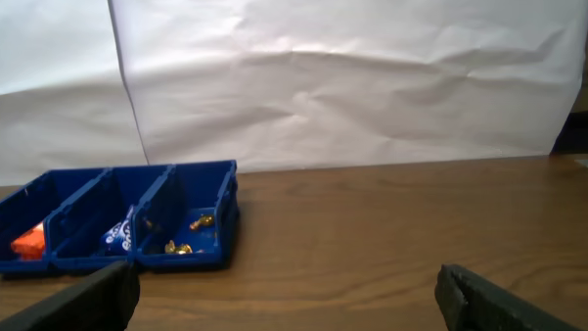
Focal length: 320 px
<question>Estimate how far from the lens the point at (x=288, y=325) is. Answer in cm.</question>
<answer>Estimated at 31.0 centimeters.</answer>
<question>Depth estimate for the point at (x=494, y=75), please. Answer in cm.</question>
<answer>57.6 centimeters, roughly.</answer>
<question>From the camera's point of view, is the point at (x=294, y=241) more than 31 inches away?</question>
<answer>no</answer>
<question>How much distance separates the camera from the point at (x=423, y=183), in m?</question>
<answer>Around 0.563 meters.</answer>
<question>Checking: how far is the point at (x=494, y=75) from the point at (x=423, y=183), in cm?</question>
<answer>My estimate is 23.5 centimeters.</answer>
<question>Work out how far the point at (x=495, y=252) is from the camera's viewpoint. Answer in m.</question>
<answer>Roughly 0.393 meters from the viewpoint.</answer>
